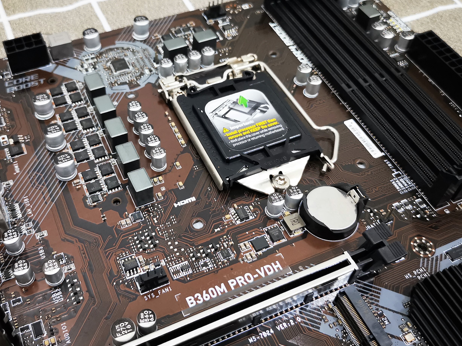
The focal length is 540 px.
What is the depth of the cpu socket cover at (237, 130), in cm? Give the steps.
Endpoints: (234, 77), (295, 184)
Actual size ≈ 5.2 cm
Apparent size = √((295 - 234)² + (184 - 77)²) = 123 px
Distance = focal length · actual size / apparent size = 540 · 5.2 / 123 = 22.8 cm
